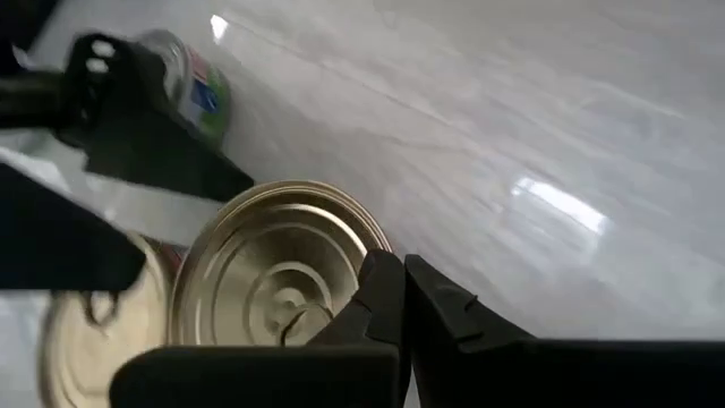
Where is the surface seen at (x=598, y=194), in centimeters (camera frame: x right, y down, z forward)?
(7.9, -0.3, 12.4)

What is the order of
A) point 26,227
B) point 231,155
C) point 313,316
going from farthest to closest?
1. point 231,155
2. point 313,316
3. point 26,227

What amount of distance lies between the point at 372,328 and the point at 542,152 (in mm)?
105

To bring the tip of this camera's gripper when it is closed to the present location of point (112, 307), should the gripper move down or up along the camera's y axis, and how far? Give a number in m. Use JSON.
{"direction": "down", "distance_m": 0.025}

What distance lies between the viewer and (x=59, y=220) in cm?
7.2

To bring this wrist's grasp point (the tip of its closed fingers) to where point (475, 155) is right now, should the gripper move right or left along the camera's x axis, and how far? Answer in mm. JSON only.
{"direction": "right", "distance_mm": 33}

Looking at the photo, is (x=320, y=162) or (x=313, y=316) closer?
(x=313, y=316)

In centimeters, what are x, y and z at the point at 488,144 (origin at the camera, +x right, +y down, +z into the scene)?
(4.8, -2.4, 14.4)

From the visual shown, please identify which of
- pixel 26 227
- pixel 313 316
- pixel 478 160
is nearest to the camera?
pixel 26 227

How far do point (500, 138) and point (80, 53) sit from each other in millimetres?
177

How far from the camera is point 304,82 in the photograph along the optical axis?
193mm

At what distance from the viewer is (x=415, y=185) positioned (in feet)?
0.50

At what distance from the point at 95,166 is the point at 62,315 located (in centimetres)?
6.7

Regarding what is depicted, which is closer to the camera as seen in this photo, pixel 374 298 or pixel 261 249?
pixel 374 298

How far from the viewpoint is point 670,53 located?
0.407 feet

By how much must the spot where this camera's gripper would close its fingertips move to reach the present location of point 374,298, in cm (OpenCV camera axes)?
(-0.9, 0.1, -3.4)

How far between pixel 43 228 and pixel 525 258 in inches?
5.26

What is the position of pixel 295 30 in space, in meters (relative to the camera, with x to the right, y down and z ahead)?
(-0.040, -0.098, 0.205)

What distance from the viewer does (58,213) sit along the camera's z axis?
7.3 cm

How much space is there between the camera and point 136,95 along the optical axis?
0.15 metres

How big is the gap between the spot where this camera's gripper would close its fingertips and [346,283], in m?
0.02

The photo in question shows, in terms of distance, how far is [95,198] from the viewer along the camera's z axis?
0.825ft

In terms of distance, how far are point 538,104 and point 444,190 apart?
0.05 metres

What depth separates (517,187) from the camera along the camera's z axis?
0.446ft

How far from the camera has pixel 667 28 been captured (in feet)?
0.41

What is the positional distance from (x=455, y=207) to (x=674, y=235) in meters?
0.07

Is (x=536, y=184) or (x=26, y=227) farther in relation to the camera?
(x=536, y=184)
